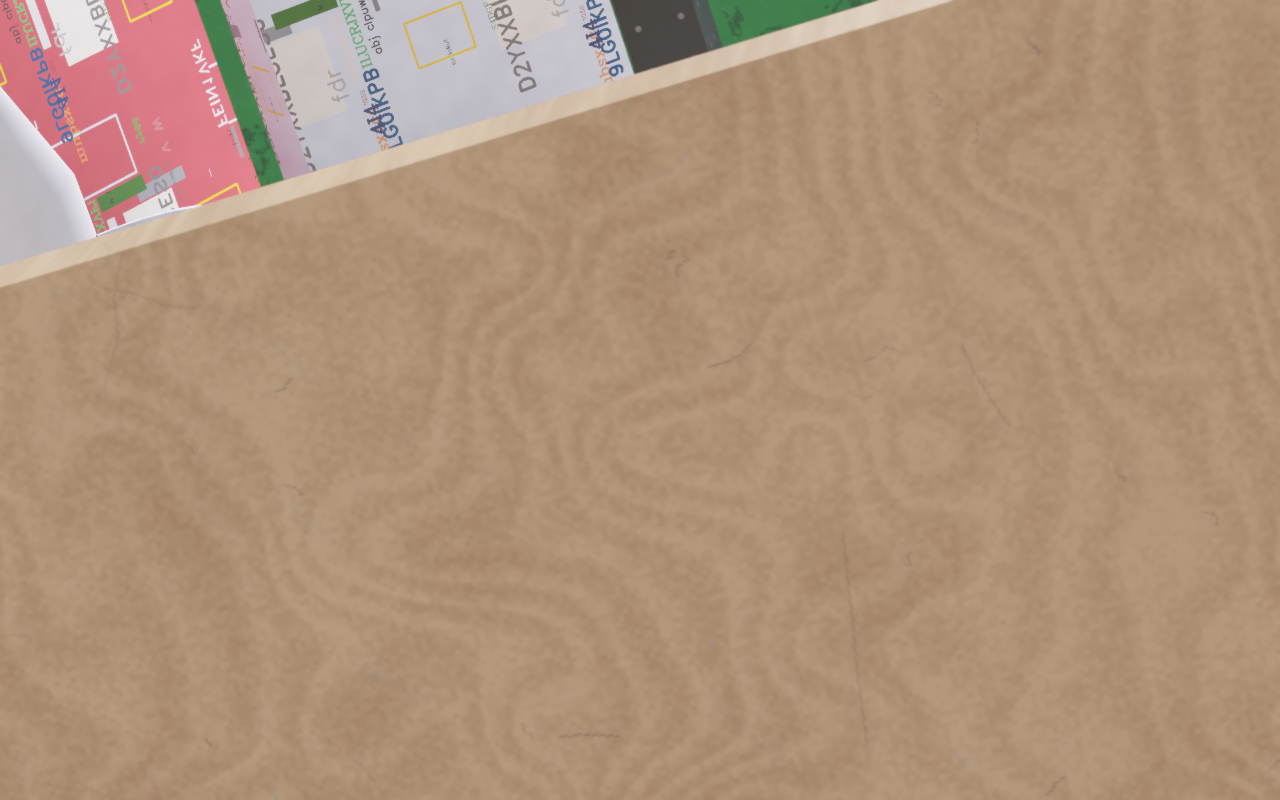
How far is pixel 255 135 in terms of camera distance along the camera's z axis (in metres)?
4.988

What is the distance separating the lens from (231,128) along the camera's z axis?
1863 mm

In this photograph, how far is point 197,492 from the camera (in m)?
0.703

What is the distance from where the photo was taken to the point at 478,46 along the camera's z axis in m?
1.713

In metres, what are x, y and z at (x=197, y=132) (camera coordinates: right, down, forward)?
(-0.207, -0.125, 1.846)

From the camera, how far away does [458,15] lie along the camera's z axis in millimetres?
1708

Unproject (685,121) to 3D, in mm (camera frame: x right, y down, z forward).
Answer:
(8, -48, 676)

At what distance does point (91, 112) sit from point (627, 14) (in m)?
2.599

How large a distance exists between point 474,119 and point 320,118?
0.227ft

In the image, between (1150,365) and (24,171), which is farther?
(24,171)

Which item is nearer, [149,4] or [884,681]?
[884,681]

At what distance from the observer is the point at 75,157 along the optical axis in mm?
1786

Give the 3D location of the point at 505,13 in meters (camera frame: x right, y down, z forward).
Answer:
(-0.058, -0.168, 1.715)

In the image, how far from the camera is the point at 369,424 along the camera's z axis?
69.6 centimetres

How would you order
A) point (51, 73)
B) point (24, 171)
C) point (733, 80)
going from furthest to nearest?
point (51, 73)
point (24, 171)
point (733, 80)

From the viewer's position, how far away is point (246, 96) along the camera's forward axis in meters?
4.978

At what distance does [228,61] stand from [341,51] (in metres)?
3.304

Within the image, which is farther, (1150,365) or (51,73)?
(51,73)

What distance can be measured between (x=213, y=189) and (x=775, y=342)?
3.902ft

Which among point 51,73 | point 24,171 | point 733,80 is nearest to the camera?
point 733,80

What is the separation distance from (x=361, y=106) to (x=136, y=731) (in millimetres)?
1000

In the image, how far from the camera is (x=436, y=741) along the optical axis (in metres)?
0.713

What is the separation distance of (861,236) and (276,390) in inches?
4.21
